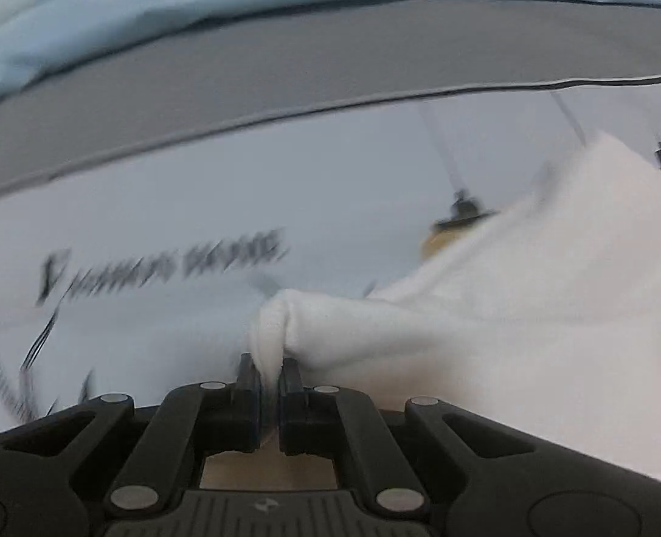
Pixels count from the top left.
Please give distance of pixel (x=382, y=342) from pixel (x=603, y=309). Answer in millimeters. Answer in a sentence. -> The estimated distance from pixel (x=603, y=309) to pixel (x=382, y=342) is 93 millimetres.
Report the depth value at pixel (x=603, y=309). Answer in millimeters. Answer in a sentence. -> The estimated depth of pixel (x=603, y=309) from the camera is 156 millimetres.
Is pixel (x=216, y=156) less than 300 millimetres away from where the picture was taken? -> yes
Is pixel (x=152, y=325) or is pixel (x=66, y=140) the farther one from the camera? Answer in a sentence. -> Comparing pixel (x=66, y=140) and pixel (x=152, y=325), the more distant object is pixel (x=66, y=140).
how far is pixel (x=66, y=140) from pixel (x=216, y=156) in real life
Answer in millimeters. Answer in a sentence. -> Pixel (x=216, y=156) and pixel (x=66, y=140) are 100 millimetres apart.
